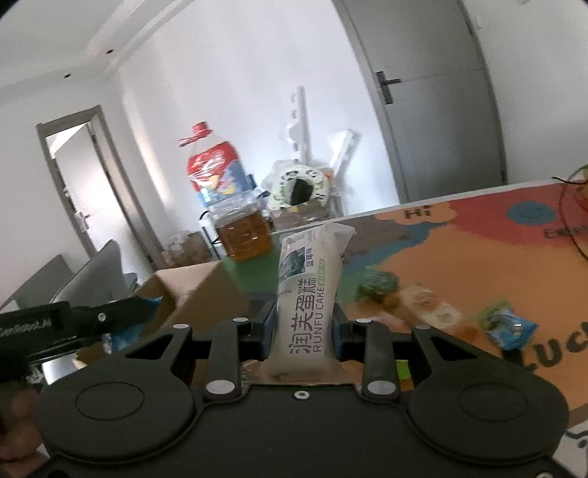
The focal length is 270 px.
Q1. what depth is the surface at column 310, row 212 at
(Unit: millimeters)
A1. It's roughly 1804 millimeters from the lens.

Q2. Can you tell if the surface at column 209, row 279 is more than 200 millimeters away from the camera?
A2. Yes

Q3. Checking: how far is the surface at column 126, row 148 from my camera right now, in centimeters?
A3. Around 229.5 centimeters.

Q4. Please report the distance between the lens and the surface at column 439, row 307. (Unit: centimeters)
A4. Depth: 24.3 centimeters.

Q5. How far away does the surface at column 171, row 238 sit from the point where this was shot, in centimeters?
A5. It's 273.8 centimeters away.

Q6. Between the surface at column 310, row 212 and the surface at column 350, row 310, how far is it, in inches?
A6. Roughly 59.2 inches.

